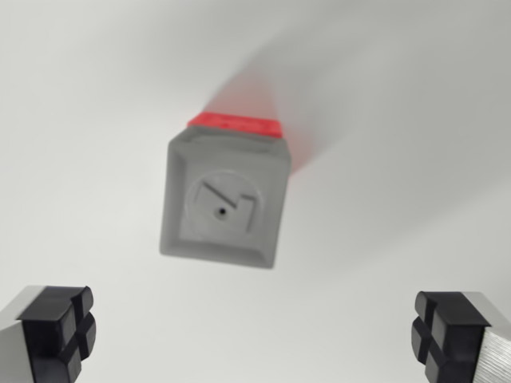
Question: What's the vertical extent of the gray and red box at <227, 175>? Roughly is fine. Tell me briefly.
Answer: It's 11 cm tall.

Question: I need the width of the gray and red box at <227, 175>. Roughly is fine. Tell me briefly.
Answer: roughly 5 cm

